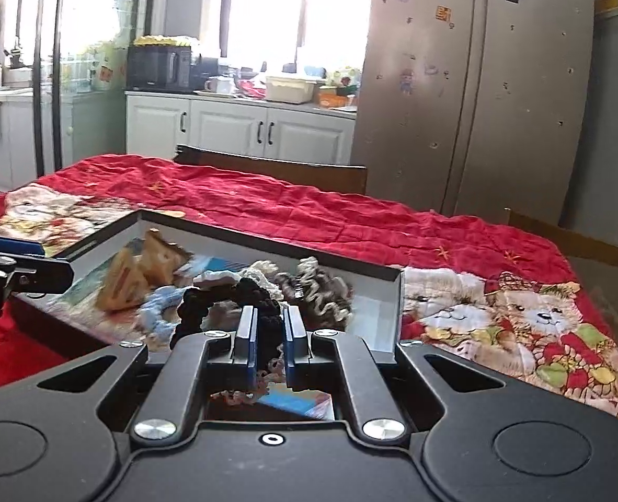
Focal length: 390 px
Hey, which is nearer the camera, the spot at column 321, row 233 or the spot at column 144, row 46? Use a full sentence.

Checking the spot at column 321, row 233 against the spot at column 144, row 46, the one with less depth is the spot at column 321, row 233.

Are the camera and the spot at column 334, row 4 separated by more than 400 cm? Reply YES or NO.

NO.

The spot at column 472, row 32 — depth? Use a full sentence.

The spot at column 472, row 32 lies at roughly 117.2 cm from the camera.

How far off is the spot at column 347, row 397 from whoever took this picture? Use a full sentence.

The spot at column 347, row 397 is at a depth of 7.0 cm.

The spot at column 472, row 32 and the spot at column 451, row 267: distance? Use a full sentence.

The spot at column 472, row 32 and the spot at column 451, row 267 sit about 113.5 cm from each other.

